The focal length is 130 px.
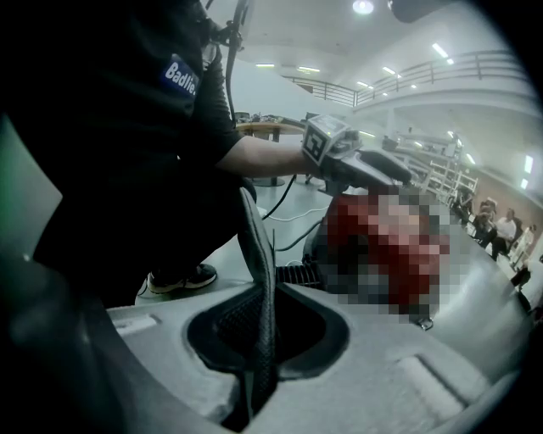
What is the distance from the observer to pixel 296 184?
180.0cm

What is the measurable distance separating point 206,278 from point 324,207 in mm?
1104

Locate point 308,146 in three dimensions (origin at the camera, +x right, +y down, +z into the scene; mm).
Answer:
(62, -124, 204)

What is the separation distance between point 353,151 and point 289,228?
0.702 metres

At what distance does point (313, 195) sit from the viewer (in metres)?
1.431

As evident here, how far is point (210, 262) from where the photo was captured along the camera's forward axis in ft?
1.928

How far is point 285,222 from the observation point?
0.913 meters

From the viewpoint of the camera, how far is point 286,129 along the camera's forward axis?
127.5cm

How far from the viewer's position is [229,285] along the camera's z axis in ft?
1.624

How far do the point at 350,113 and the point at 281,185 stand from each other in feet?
17.502

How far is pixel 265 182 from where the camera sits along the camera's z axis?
1.729 metres

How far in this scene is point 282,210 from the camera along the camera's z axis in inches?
41.98

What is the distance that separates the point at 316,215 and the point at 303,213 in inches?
4.53

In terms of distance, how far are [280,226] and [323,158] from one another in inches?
27.39

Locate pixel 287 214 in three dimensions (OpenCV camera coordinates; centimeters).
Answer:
(11.1, -1.1, 100.7)

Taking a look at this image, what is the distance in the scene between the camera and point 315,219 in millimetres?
956

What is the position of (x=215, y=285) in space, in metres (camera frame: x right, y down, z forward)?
(-0.249, 0.300, 0.486)
